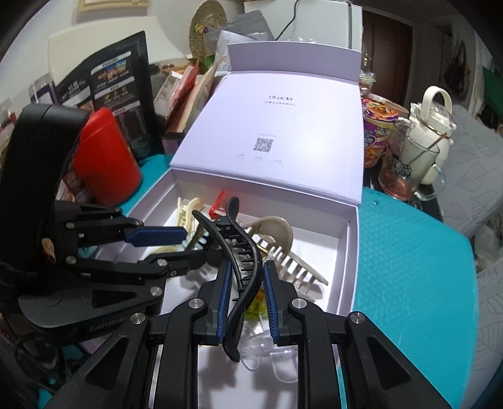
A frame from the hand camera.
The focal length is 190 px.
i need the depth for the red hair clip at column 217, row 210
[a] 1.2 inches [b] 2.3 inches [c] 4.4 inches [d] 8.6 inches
d
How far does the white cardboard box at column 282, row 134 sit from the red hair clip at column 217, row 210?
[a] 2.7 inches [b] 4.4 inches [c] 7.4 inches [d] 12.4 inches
b
